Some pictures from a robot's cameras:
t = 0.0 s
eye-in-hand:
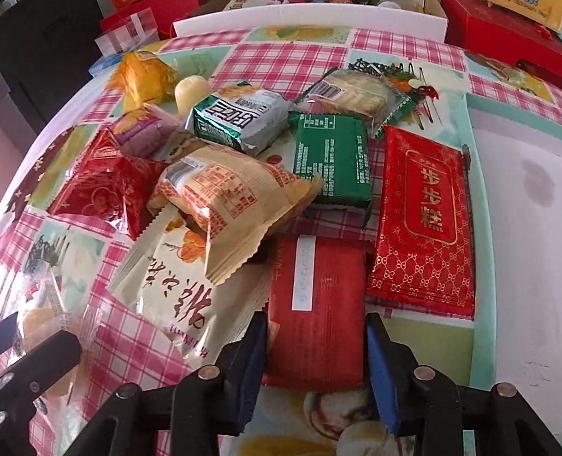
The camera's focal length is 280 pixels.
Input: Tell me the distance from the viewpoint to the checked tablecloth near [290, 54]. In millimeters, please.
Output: 252mm
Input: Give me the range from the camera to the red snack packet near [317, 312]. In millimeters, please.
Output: 110mm
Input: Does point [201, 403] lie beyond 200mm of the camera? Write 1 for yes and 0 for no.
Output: 0
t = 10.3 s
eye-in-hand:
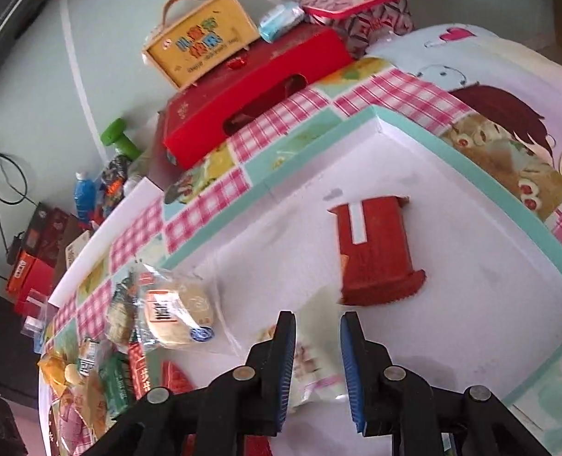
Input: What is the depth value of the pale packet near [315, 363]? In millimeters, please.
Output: 144mm
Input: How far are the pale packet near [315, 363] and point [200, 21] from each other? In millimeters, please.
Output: 577mm
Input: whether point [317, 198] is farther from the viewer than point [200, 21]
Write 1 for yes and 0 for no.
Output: 0
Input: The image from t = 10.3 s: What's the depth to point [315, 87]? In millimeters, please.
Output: 328mm
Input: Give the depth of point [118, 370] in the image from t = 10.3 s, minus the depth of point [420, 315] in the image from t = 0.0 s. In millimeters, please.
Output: 119mm
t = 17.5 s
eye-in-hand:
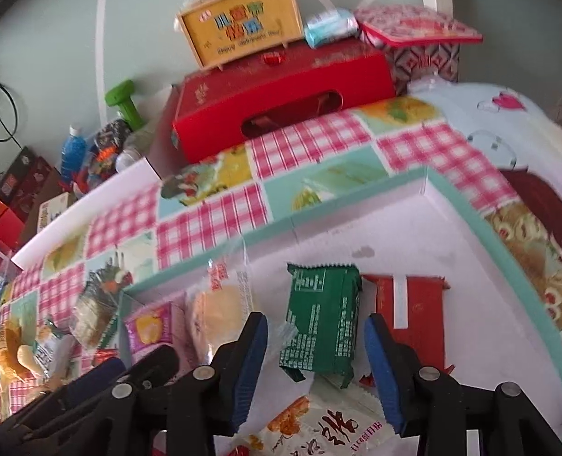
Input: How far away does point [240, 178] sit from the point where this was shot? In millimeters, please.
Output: 295mm
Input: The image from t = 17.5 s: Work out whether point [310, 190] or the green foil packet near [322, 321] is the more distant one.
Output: point [310, 190]
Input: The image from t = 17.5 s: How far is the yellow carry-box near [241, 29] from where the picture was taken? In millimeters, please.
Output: 416mm
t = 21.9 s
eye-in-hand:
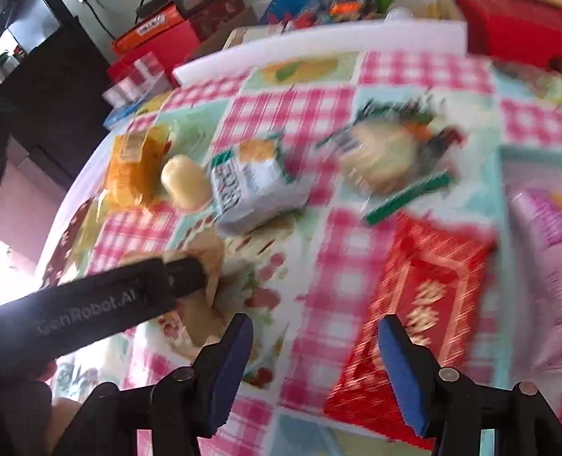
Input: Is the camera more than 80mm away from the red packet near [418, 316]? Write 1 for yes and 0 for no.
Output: 1
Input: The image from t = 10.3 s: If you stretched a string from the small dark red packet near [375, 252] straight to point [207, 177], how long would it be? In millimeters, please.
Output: 247mm
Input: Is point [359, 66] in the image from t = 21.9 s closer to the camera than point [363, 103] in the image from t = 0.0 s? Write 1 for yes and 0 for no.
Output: 0
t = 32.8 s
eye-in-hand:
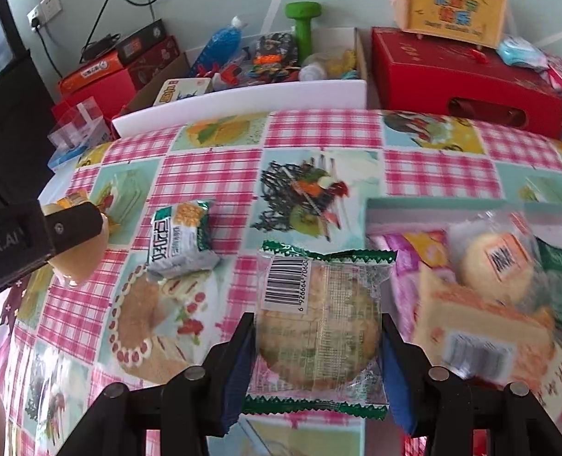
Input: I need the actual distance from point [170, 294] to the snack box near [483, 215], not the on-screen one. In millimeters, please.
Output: 261mm
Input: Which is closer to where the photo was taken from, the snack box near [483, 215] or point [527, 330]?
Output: point [527, 330]
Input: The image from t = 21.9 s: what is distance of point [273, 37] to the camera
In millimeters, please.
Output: 297mm
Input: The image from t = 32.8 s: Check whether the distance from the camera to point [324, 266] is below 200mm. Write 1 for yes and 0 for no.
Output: 1
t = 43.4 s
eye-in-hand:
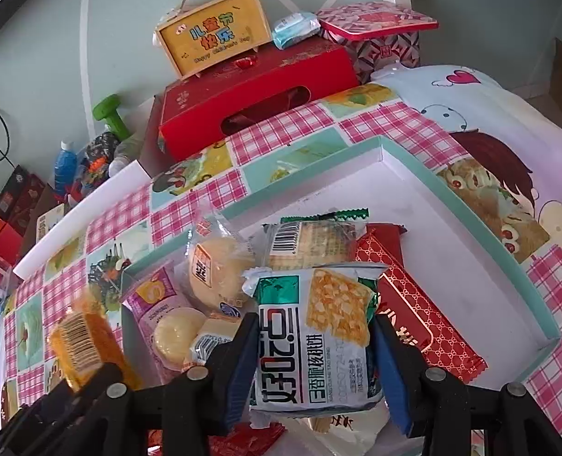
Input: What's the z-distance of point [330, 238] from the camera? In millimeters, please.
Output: 160mm
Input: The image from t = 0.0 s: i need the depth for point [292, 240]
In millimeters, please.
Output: 126mm
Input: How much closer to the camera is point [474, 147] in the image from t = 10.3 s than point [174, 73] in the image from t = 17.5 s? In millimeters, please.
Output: 351mm
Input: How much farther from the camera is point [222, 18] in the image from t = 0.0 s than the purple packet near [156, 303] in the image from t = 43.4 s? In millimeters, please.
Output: 126mm
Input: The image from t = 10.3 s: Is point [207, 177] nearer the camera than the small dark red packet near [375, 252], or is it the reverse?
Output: the small dark red packet near [375, 252]
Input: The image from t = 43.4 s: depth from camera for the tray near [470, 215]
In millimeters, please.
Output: 171mm
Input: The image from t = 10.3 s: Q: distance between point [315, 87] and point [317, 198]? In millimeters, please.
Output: 178mm
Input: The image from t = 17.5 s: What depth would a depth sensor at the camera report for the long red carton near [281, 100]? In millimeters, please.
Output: 379mm
